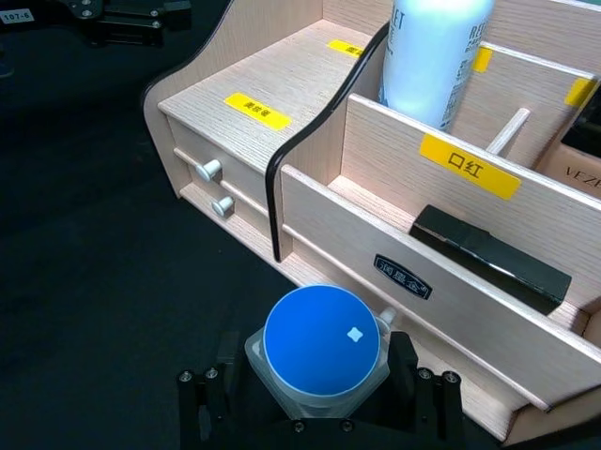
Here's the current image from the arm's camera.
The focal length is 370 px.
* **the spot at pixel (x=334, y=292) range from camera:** 184 millimeters
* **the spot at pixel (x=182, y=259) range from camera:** 262 millimeters
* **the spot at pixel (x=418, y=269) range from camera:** 163 millimeters
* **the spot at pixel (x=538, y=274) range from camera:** 177 millimeters
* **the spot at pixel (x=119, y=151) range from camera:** 339 millimeters
